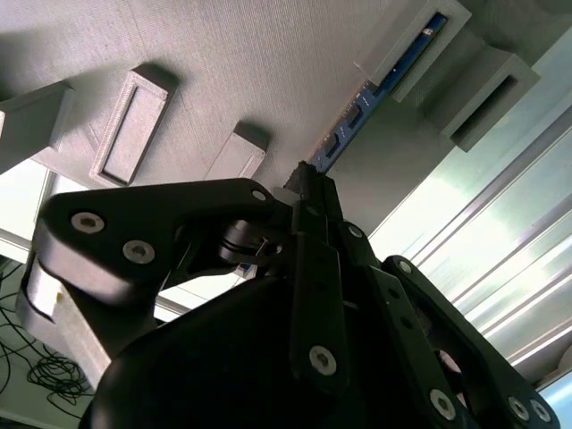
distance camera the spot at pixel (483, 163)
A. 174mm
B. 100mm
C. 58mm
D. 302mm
A. 174mm
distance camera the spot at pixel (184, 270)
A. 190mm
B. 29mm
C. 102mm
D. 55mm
C. 102mm
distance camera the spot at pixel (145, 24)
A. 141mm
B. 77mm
A. 141mm
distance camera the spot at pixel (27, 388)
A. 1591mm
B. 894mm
A. 1591mm
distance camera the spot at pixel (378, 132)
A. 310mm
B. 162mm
B. 162mm
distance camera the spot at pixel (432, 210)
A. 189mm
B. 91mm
A. 189mm
